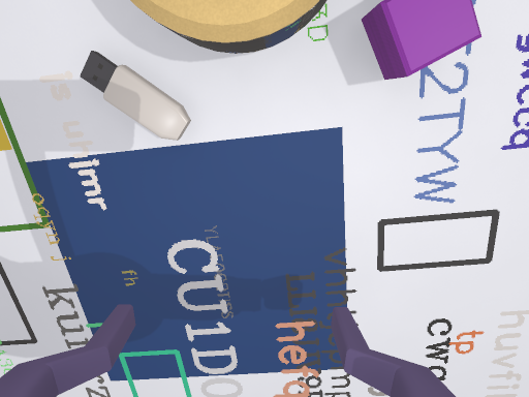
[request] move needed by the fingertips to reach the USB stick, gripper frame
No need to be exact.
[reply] The fingertips need to go 39 mm to the left, 89 mm up and 26 mm forward.
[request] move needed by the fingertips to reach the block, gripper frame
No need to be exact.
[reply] The fingertips need to go 63 mm to the right, 109 mm up and 5 mm forward.
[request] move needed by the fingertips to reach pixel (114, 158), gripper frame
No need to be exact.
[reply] The fingertips need to go 57 mm to the left, 62 mm up and 36 mm forward.
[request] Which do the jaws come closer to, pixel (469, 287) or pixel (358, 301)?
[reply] I'd say pixel (358, 301).
